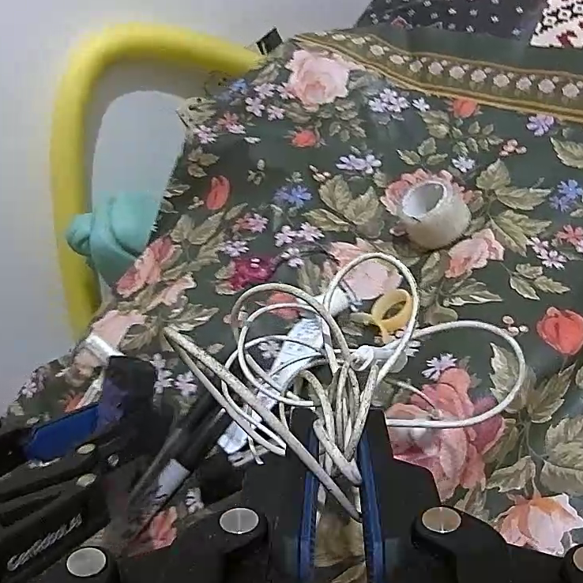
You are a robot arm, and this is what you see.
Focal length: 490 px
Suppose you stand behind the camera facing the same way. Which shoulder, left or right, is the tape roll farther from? left
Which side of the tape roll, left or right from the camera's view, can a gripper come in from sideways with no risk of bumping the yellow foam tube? right
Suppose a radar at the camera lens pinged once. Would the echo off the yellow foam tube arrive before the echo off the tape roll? no
